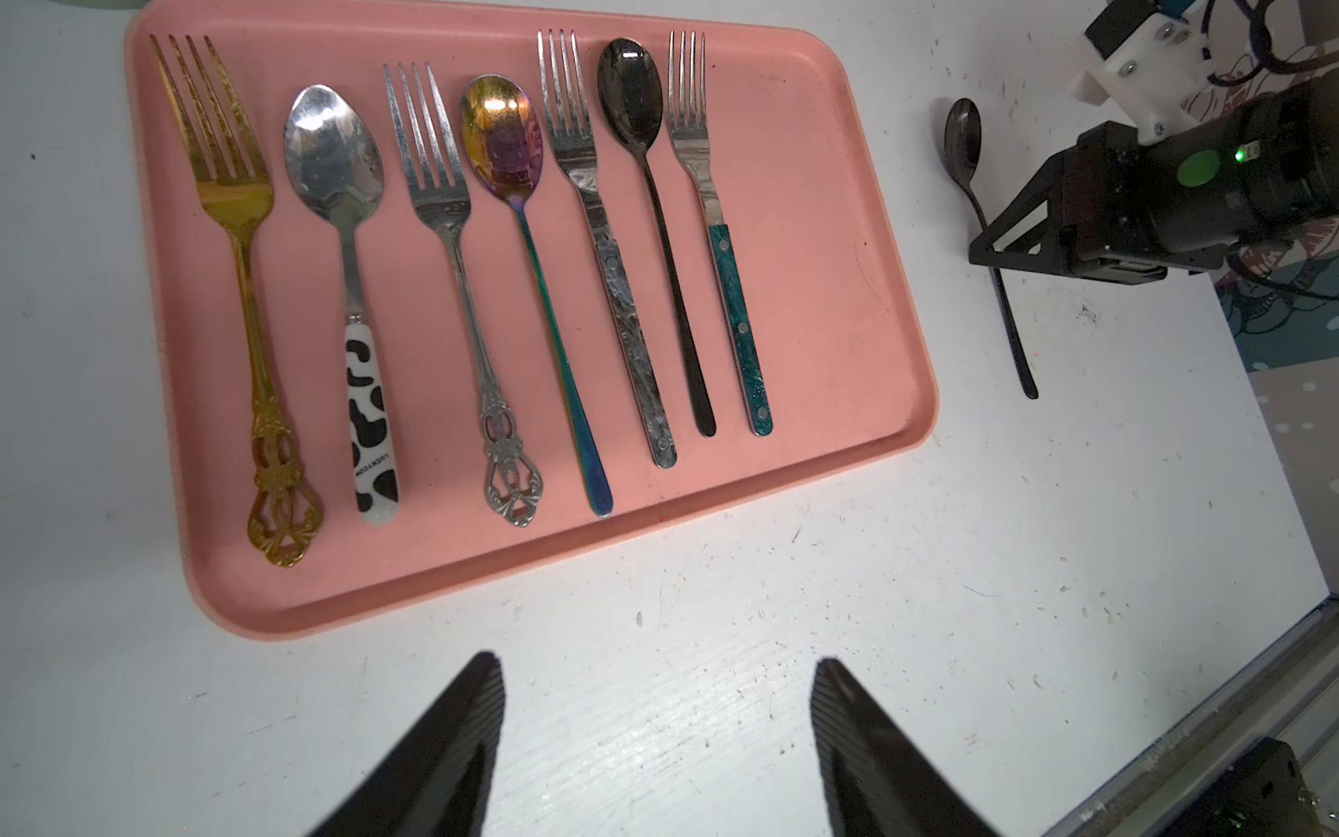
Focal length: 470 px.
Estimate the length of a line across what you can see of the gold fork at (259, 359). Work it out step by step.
Physical span ≈ 20.2 cm
Edges: (199, 52), (299, 559)
Span in the image = sqrt((299 - 199)^2 + (559 - 52)^2) = 517 px
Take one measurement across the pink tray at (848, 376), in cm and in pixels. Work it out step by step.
Physical span ≈ 39.2 cm
Edges: (158, 325), (893, 240)
Span in the image = sqrt((893 - 158)^2 + (325 - 240)^2) = 740 px
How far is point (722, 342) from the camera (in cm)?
27.1
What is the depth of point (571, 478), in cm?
23.3
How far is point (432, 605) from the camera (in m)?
0.207
